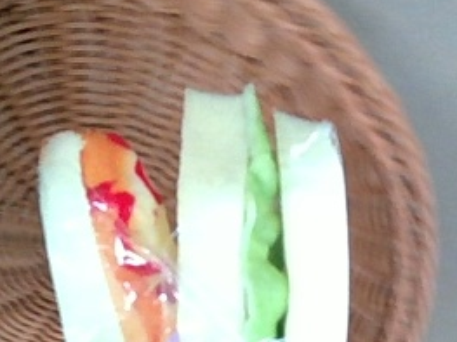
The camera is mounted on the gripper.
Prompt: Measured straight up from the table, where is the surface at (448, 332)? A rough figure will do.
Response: 0cm

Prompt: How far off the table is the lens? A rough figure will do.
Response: 31cm

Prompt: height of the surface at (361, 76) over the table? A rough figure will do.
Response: 6cm

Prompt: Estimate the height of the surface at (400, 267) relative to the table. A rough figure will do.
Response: 6cm

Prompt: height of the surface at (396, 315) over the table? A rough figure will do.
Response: 6cm

